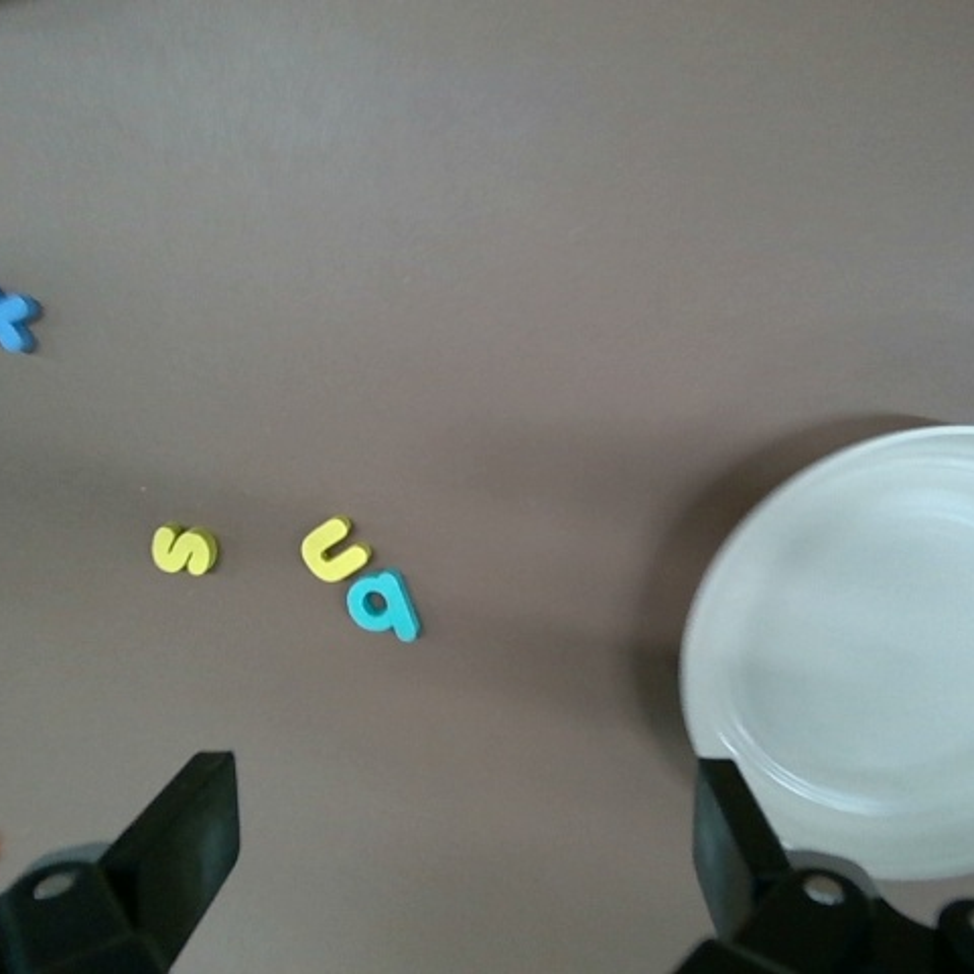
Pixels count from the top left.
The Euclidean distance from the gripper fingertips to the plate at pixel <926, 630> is 25.0 cm.
